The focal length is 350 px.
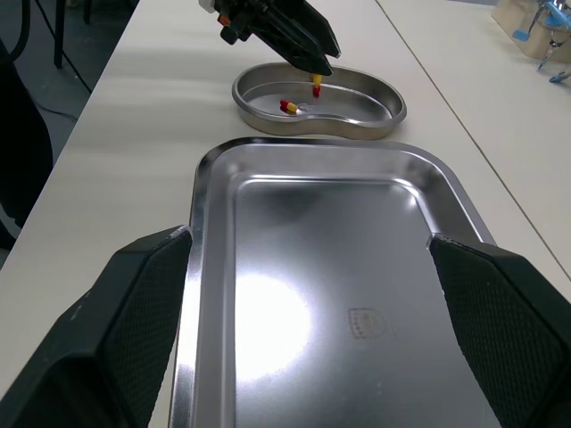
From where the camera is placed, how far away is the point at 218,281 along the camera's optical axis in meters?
0.22

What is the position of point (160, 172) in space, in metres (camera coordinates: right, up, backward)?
(-0.108, 0.038, -0.296)

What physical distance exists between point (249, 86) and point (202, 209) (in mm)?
199

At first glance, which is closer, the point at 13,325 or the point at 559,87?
the point at 13,325

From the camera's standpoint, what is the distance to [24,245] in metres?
0.24

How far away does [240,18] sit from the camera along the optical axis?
0.29m

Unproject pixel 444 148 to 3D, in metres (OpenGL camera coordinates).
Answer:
(0.162, 0.070, -0.349)

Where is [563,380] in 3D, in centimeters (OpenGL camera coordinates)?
(4.6, -2.7, -5.7)

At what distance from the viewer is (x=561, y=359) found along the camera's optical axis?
5.6cm

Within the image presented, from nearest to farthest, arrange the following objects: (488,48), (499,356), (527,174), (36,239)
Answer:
(499,356) < (36,239) < (527,174) < (488,48)

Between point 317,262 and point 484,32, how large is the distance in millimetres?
583

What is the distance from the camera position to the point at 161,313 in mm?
76

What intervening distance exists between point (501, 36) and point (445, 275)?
675mm

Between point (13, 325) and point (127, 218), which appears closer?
point (13, 325)

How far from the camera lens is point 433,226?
27.9cm

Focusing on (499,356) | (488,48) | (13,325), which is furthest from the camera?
(488,48)

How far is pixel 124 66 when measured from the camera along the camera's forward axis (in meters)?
0.41

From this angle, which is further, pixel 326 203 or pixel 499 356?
pixel 326 203

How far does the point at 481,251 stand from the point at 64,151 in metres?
0.34

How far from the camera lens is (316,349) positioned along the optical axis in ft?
0.69

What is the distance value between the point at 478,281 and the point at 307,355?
5.83 inches

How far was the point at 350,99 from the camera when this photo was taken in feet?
1.30

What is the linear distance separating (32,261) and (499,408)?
0.27 meters
